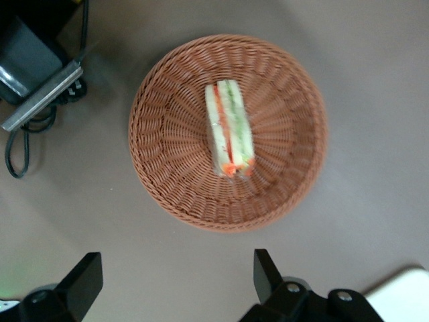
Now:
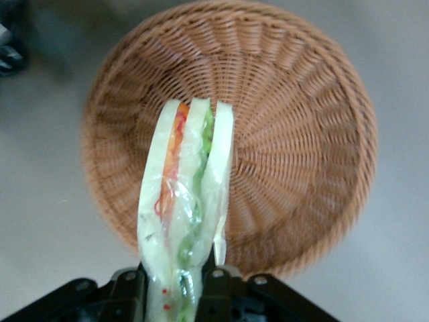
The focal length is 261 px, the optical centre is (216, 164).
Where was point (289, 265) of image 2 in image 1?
[282, 210]
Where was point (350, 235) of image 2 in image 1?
[327, 188]
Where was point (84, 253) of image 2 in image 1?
[129, 230]
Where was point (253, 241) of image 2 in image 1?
[255, 199]
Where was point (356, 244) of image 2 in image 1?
[332, 195]
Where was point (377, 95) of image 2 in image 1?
[327, 84]
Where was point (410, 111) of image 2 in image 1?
[352, 92]
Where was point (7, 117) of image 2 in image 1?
[70, 130]
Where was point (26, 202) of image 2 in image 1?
[84, 193]
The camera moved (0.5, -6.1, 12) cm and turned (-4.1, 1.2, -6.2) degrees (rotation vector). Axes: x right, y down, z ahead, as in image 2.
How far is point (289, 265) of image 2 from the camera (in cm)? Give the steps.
Match in image 1: (282, 210)
Lens distortion: small
Without the rotation = (282, 210) rotated by (4.1, -1.2, 6.2) degrees = (271, 197)
Disparity in y = 197 - 265 = -68 px
Pixels from centre = 197 - 164 = 33 px
Depth = (focal length * move down - pixels from centre * move ahead) / disparity = (261 * (-6.1) - 33 * 12) / (-68) = (-1592.1 - 396) / (-68) = -1988.1 / (-68) = 29.2 cm
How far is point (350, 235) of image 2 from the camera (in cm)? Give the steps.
Match in image 1: (327, 188)
Lens distortion: small
Without the rotation = (327, 188) rotated by (4.1, -1.2, 6.2) degrees = (318, 181)
Disparity in y = 181 - 235 = -54 px
Pixels from centre = 181 - 164 = 17 px
Depth = (focal length * move down - pixels from centre * move ahead) / disparity = (261 * (-6.1) - 17 * 12) / (-54) = (-1592.1 - 204) / (-54) = -1796.1 / (-54) = 33.3 cm
